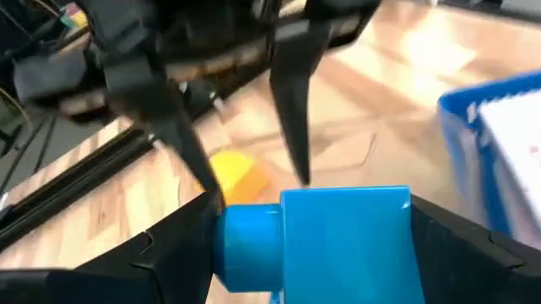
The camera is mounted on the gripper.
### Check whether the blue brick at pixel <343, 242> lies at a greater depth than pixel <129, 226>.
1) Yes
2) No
2

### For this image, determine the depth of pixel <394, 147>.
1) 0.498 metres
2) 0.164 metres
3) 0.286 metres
3

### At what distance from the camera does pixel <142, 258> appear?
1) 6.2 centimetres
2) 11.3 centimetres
1

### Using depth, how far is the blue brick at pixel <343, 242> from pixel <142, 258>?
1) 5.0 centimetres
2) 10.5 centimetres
1

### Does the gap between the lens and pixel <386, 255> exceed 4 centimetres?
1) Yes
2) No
1

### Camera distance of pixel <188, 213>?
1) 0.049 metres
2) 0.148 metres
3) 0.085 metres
3

